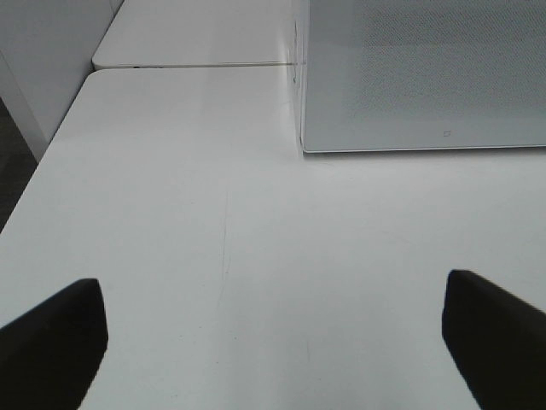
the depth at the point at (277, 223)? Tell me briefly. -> Estimated at 42.6 cm.
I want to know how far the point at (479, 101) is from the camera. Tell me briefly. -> Somewhere near 43.7 cm.
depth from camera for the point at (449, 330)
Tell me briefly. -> Looks like 11.9 cm.
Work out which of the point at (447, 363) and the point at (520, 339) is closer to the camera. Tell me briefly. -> The point at (520, 339), I think.
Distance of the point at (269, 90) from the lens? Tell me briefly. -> Depth: 59.9 cm.
